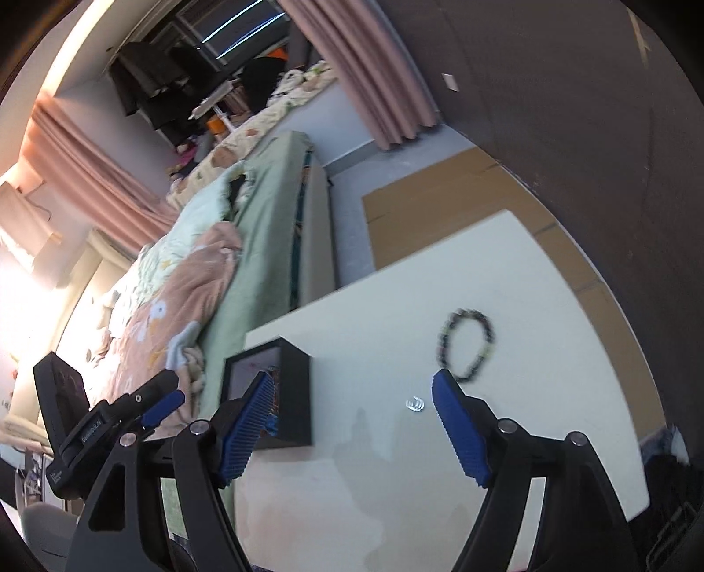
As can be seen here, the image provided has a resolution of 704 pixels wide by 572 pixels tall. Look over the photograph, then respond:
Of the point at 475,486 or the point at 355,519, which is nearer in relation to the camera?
the point at 475,486

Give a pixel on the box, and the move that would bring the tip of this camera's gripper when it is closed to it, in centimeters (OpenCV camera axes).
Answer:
(292, 396), offset (-6.5, 6.6, 14.5)

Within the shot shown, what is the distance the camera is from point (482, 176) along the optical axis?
3.251ft

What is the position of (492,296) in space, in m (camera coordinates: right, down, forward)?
(0.143, -0.004, 0.251)

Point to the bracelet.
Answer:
[466,346]

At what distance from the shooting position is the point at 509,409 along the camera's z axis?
188 mm

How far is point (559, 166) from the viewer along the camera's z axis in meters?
0.529

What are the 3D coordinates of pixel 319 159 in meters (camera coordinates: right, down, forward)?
(-0.216, -0.933, 1.603)

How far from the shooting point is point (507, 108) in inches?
24.27

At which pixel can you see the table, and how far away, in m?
(396,484), 0.203 m

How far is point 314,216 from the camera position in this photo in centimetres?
102.3

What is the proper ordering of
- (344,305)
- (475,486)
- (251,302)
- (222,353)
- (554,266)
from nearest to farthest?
(475,486), (554,266), (344,305), (222,353), (251,302)

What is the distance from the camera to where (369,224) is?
1.203 metres

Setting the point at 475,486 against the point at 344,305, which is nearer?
the point at 475,486

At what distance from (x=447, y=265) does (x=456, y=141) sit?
52.57 inches

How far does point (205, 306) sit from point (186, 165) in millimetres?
2137

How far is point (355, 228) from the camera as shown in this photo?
1.239m

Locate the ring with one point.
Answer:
(415, 404)

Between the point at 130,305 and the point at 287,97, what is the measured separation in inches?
57.93

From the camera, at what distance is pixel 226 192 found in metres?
0.849

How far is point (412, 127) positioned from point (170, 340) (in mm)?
1594
